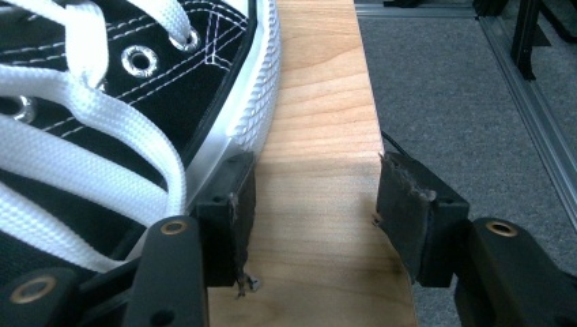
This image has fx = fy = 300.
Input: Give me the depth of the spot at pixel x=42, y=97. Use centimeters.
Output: 6.5 centimeters.
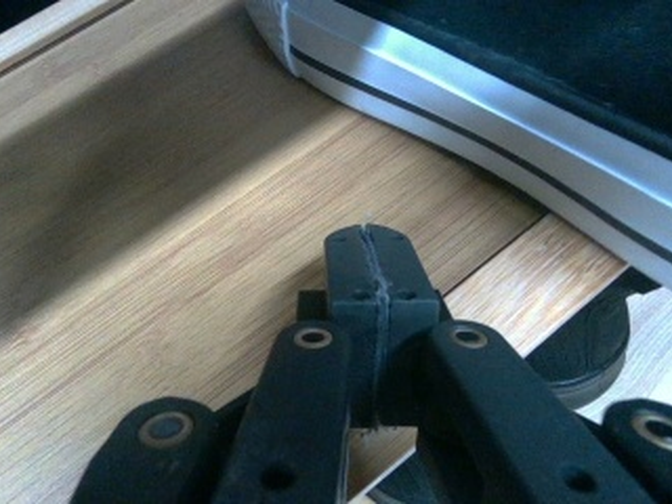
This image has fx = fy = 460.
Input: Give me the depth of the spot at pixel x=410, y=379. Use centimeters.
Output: 8.1 centimeters.
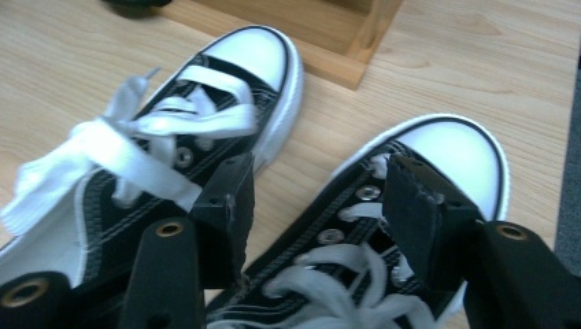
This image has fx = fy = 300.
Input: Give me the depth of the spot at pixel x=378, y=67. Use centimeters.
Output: 24.4 centimeters.
